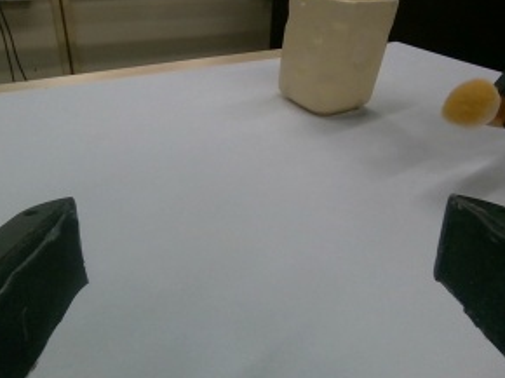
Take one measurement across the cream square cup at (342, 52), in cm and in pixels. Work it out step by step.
Actual size: about 9.7 cm
Edge pixels: (285, 41), (382, 60)
Size in pixels = sqrt((382 - 285)^2 + (60 - 41)^2) = 99 px
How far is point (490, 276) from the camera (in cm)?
7.7
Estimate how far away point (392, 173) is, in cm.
30.2
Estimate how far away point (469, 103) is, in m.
0.242
